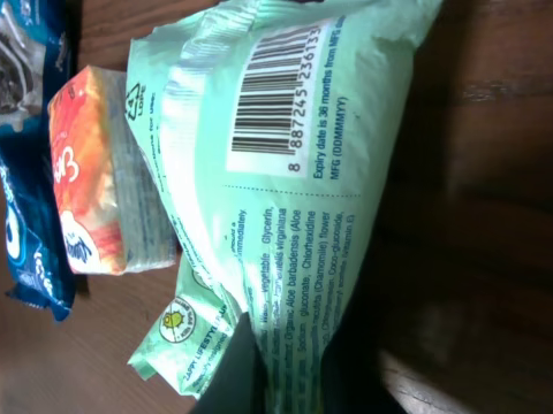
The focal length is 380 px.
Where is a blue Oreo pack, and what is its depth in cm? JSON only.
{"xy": [27, 75], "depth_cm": 17.5}
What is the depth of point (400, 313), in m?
0.091
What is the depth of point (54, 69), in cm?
18.2
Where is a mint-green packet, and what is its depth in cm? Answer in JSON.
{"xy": [270, 79], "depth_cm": 6.9}
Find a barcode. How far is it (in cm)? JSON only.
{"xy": [272, 116], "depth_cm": 6.8}
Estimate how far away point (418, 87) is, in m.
0.083
